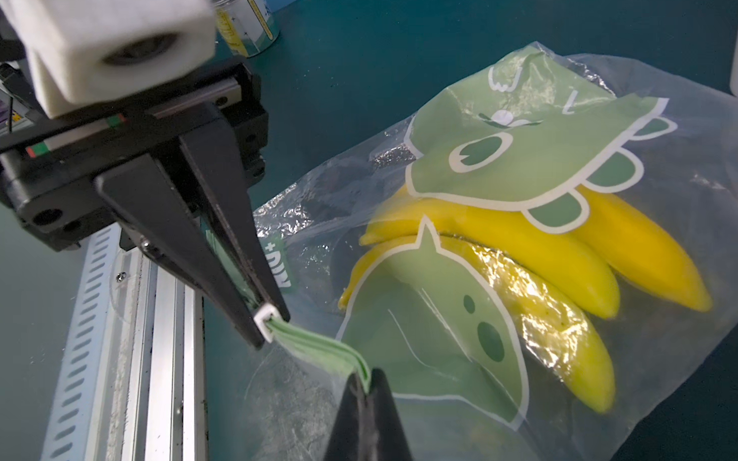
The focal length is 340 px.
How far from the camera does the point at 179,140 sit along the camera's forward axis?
0.125 m

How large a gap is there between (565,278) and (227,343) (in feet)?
0.799

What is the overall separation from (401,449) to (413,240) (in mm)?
119

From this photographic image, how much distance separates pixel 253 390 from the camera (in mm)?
250

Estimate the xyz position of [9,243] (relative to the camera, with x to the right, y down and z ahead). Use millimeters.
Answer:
(-465, 16, 421)

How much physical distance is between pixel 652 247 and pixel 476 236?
0.244 ft

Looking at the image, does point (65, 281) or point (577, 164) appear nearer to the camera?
point (577, 164)

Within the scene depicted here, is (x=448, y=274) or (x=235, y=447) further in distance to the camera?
(x=235, y=447)

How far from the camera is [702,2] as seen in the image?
1.077ft

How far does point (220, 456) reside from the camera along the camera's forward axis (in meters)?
0.234

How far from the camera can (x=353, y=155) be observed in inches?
13.38

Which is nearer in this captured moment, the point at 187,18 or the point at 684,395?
the point at 187,18

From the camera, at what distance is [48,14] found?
0.057 m

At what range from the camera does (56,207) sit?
11.2cm

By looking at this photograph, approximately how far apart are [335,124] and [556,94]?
0.222 meters

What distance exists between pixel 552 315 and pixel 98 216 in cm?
19.2

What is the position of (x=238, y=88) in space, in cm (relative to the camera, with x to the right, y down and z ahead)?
(-5.8, -5.9, 14.5)

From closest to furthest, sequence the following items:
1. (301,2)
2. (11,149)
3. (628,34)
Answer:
(11,149) → (628,34) → (301,2)

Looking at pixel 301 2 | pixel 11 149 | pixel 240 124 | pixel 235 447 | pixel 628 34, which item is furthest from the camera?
pixel 301 2

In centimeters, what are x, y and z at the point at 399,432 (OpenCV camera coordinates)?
(0.6, 4.0, 7.5)

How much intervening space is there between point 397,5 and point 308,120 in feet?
0.753

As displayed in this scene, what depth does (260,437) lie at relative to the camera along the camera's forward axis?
23.4cm

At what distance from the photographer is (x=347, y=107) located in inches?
15.10
